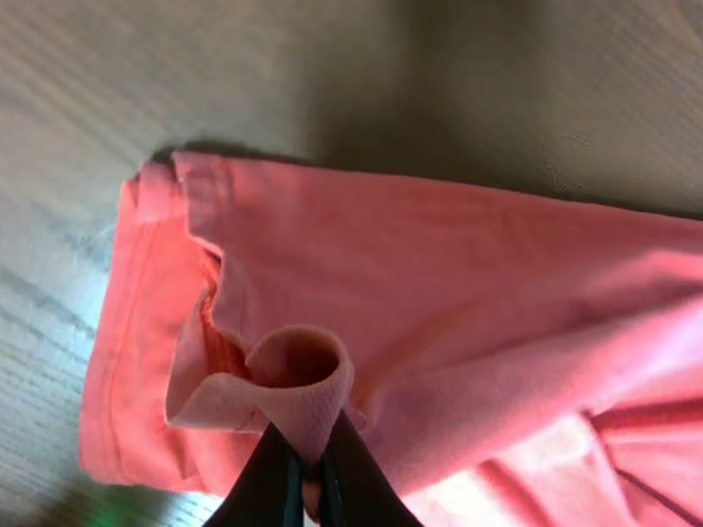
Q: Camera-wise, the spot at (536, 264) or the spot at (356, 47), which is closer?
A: The spot at (356, 47).
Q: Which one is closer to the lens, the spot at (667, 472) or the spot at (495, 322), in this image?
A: The spot at (495, 322).
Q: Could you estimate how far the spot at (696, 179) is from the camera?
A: Approximately 24.5cm.
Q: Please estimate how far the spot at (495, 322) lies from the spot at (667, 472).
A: Approximately 14.2cm.
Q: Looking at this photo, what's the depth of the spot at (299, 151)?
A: Approximately 21.2cm.
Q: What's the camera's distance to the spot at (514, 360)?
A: Approximately 23.3cm.
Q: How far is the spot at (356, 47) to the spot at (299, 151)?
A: Approximately 5.1cm.
